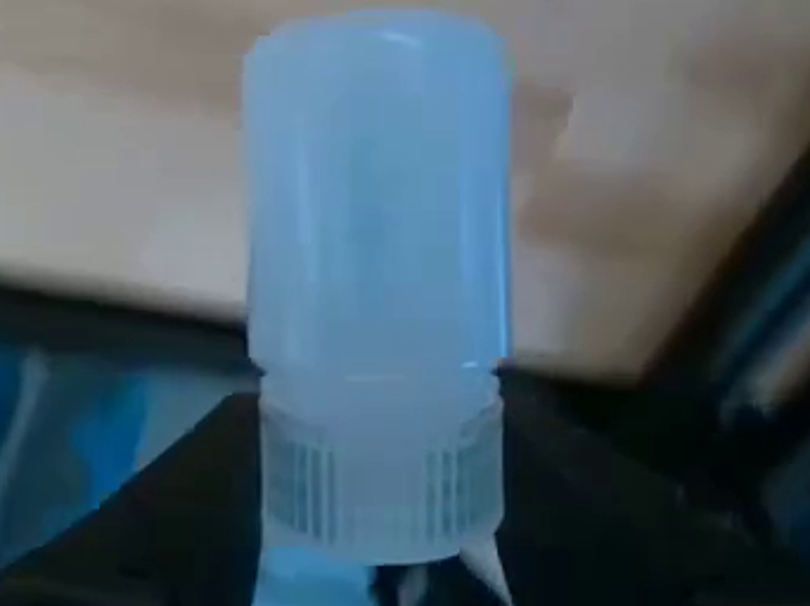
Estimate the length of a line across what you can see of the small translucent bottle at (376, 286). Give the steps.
Real span ~ 6.4 cm
Endpoints: (374, 12), (379, 564)
Apparent span = sqrt((379 - 374)**2 + (564 - 12)**2) = 552 px
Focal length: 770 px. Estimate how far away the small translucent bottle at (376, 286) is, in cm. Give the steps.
Depth = focal length * real span / apparent span = 770 * 6.4 / 552 = 8.9 cm
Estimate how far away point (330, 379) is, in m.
0.090
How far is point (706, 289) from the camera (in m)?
0.235
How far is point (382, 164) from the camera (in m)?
0.088
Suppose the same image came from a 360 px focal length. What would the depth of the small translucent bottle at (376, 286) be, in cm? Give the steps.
Depth = focal length * real span / apparent span = 360 * 6.4 / 552 = 4.2 cm
